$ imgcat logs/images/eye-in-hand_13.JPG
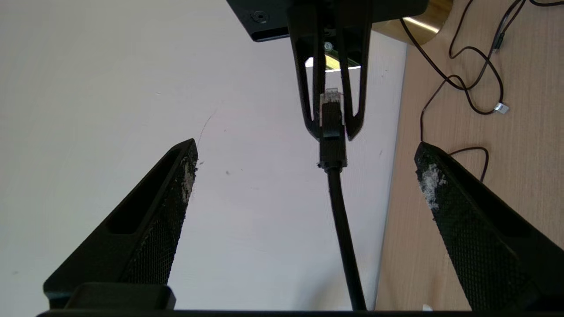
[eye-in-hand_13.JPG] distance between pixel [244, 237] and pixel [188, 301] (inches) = 5.2
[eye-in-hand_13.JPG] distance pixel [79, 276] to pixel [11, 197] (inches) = 18.6
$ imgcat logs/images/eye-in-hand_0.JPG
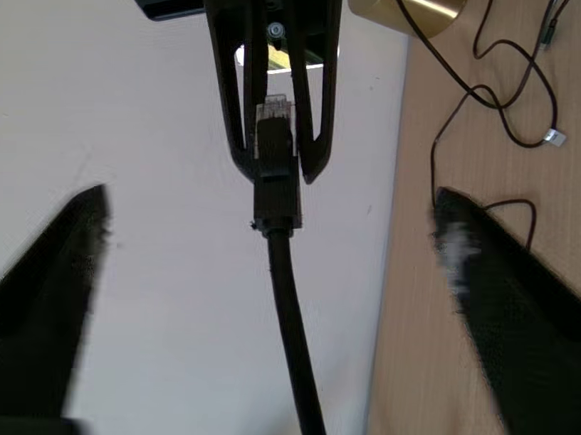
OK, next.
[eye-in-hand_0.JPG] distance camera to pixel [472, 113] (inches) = 20.4
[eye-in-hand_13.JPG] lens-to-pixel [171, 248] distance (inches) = 3.9
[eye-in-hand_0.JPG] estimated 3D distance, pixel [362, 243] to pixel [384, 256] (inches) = 1.4
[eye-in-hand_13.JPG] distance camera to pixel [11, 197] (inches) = 15.8
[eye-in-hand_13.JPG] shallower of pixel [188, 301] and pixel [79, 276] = pixel [79, 276]
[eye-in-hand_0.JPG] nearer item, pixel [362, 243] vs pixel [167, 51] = pixel [167, 51]
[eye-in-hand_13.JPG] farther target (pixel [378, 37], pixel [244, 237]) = pixel [378, 37]
